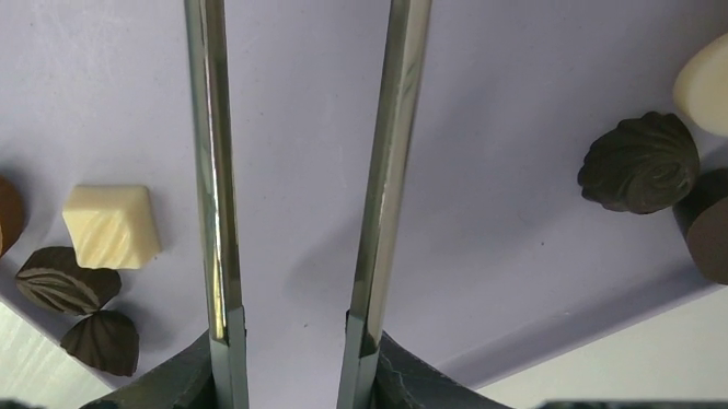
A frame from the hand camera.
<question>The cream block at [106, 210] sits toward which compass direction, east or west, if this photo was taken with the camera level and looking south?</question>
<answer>East.</answer>
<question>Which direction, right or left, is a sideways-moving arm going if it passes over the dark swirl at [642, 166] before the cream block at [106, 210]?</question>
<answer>Left.</answer>
